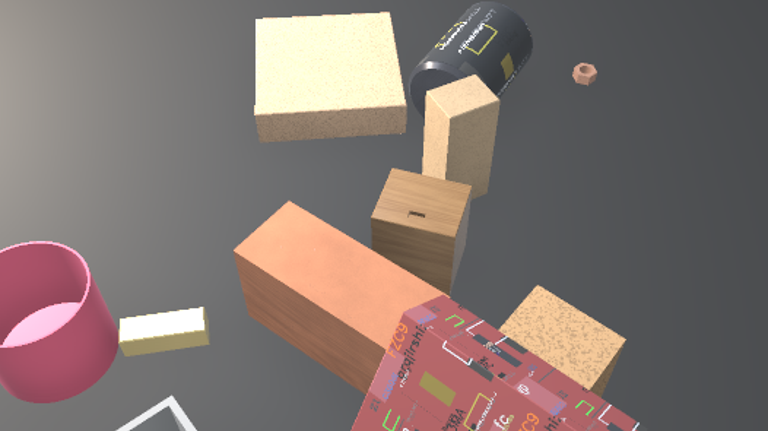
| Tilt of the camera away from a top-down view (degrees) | 41 |
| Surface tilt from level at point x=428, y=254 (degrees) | 90 |
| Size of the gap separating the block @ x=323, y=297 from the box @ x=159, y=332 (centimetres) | 2.8 |
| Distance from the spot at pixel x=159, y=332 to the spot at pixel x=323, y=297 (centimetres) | 12.9 |
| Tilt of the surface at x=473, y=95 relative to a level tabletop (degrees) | 0 |
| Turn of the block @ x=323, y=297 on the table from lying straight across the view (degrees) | 37 |
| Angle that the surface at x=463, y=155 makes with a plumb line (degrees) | 0 |
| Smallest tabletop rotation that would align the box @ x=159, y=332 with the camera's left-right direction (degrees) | 9 |
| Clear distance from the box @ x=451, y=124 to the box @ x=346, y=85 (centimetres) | 6.1 |
